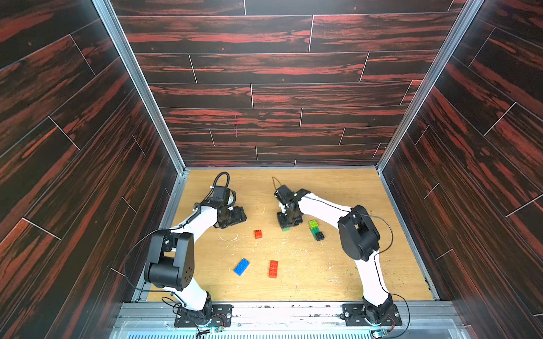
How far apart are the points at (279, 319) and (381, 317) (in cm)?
33.9
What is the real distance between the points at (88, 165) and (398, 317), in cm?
114.9
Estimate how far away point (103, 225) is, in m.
0.695
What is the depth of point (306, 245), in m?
0.923
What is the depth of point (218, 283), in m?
0.840
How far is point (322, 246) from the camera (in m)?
0.921
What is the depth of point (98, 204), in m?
0.667
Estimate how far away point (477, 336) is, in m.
0.693
